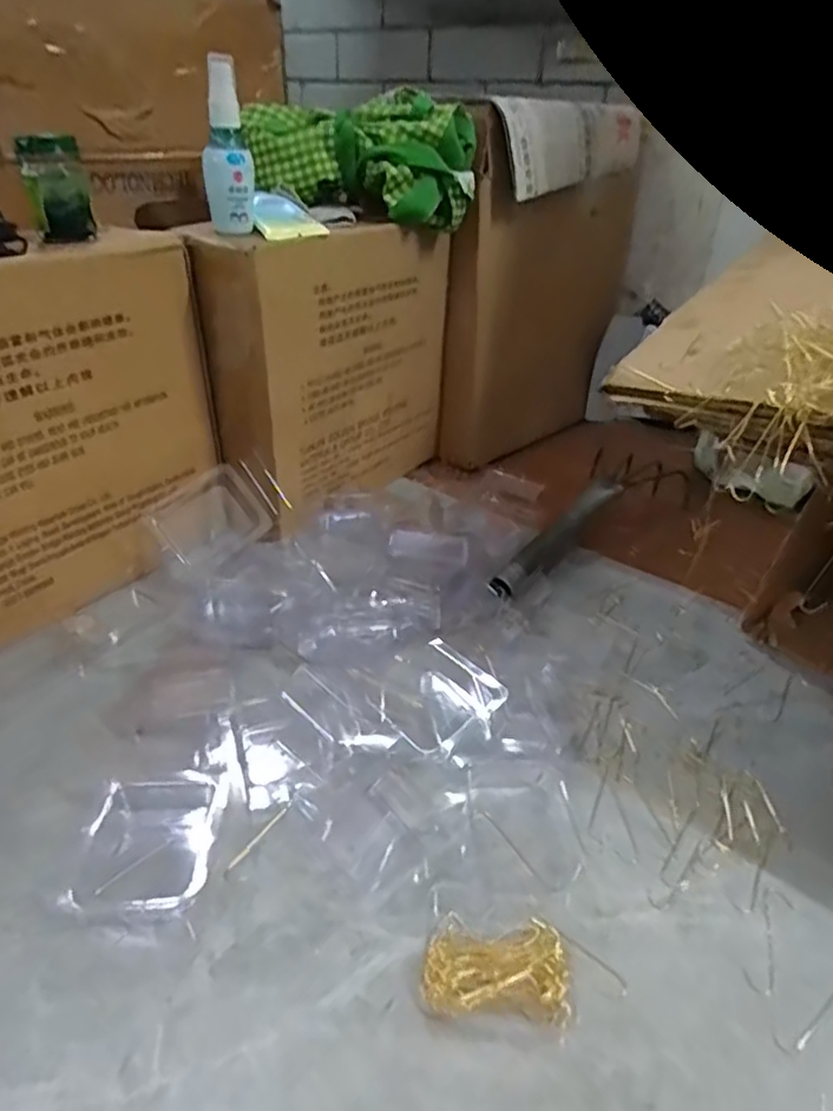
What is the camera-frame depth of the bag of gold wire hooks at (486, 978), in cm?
34.0
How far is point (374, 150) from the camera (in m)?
0.604
